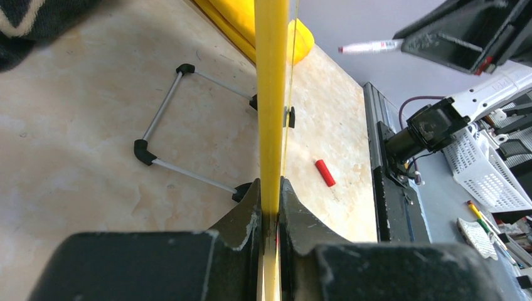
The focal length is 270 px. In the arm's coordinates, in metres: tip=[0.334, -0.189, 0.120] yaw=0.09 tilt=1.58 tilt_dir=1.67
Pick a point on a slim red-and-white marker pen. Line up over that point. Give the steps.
Slim red-and-white marker pen: pixel (377, 46)
Where the gripper would land: (195, 250)
Error right in the image ≈ 0.088 m
Error up in the image ≈ 0.159 m
Image right, in the arm's axes = (cos(yaw), sin(yaw)) = (cos(0.09), sin(0.09)) = (0.996, 0.090)
Image up, in the arm's axes = (-sin(yaw), cos(yaw)) = (-0.090, 0.996)
Move = error right · image right + error up · image up = 0.088 · (0.996, 0.090) + 0.159 · (-0.090, 0.996) = (0.073, 0.166) m
Target = tip + move = (0.334, -0.189) + (0.073, 0.166) = (0.407, -0.023) m
Length of the move = √(0.073² + 0.166²) = 0.181 m
Already lined up (within 0.02 m)? 0.181 ≥ 0.02, so no
